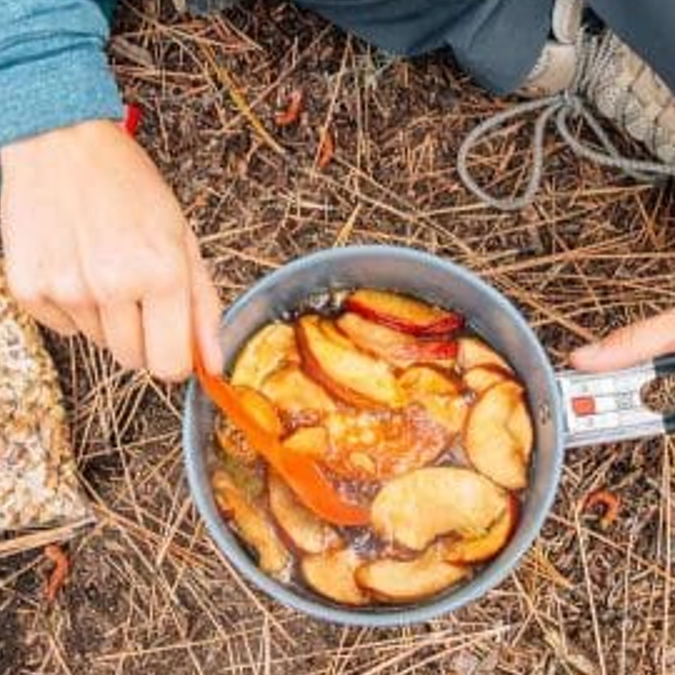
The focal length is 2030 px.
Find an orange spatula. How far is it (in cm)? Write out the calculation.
Location: (283, 456)
Edge pixels: (196, 371), (361, 526)
Size in the image = √((361 − 196)² + (526 − 371)²) = 226 px
Real size ≈ 9.7 cm
Distance from the camera = focal length × real size ÷ size in the image = 2030 × 9.7 ÷ 226 = 87.1 cm
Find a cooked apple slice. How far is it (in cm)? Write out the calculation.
Location: (436, 506)
Edge pixels: (373, 516), (503, 496)
Size in the image = √((503 − 373)² + (516 − 496)²) = 132 px
Real size ≈ 5.7 cm
Distance from the camera = focal length × real size ÷ size in the image = 2030 × 5.7 ÷ 132 = 87.7 cm
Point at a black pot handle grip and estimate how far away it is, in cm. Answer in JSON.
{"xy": [628, 406], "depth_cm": 82.8}
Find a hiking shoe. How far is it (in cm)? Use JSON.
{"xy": [646, 121], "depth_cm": 100.0}
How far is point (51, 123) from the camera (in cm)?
76.6
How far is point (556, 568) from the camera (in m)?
1.019
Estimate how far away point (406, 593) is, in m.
0.869
